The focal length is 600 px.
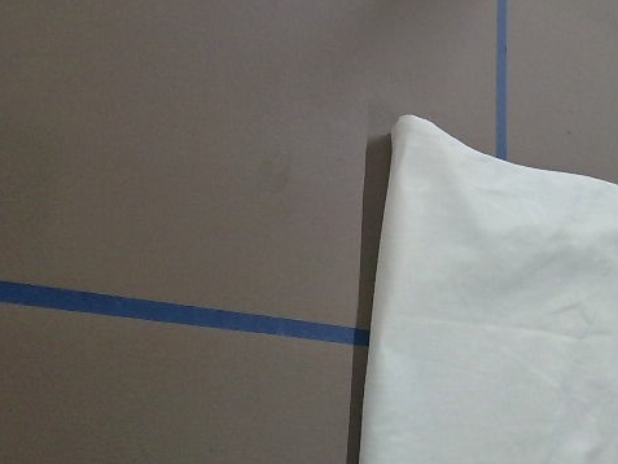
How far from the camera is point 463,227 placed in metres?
0.416

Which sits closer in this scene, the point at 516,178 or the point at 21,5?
the point at 21,5

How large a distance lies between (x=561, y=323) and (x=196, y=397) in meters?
0.273

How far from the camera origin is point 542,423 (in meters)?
0.415

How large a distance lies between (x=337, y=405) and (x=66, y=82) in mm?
233

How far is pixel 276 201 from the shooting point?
1.184 feet

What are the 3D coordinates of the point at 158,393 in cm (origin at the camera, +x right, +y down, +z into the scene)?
(-7.6, 8.2, 31.4)

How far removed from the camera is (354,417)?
359mm

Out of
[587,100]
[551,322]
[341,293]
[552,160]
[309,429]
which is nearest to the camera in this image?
[309,429]

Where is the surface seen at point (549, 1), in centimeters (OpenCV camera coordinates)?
(20.8, -19.9, 50.6)

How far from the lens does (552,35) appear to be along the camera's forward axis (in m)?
0.500

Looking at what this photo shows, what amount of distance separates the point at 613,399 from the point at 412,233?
0.209 meters

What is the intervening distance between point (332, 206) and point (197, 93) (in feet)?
0.346

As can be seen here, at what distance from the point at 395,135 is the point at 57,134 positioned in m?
0.210

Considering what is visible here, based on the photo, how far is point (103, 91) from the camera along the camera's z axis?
1.077 feet

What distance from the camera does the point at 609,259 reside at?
0.475 m

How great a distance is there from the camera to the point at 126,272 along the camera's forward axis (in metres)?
0.317

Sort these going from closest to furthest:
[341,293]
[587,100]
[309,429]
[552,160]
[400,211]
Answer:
[309,429]
[341,293]
[400,211]
[552,160]
[587,100]

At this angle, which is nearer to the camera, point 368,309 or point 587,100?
point 368,309

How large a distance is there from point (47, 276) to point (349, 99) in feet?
0.697

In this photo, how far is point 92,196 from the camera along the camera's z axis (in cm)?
31.7

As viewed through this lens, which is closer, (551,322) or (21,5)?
(21,5)

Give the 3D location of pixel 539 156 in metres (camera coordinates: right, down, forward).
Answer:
(0.182, -0.060, 0.466)
